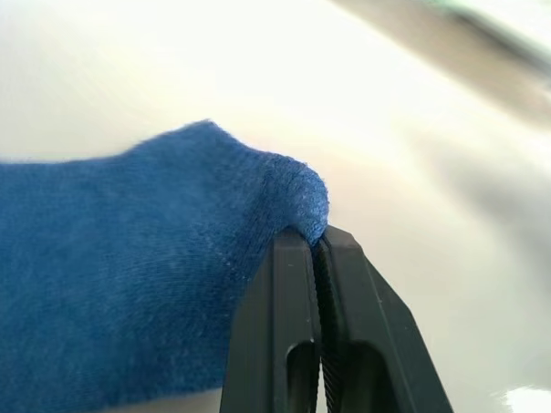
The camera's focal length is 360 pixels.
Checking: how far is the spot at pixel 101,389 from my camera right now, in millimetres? Approx. 88 mm.
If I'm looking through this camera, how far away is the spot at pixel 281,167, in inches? Approx. 4.6 in.
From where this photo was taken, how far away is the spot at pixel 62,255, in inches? Approx. 4.1 in.
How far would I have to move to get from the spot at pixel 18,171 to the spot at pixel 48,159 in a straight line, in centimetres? Approx. 1.0 cm.
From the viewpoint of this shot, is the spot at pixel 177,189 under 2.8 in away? No.
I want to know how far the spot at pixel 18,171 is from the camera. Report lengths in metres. Approx. 0.113 m.
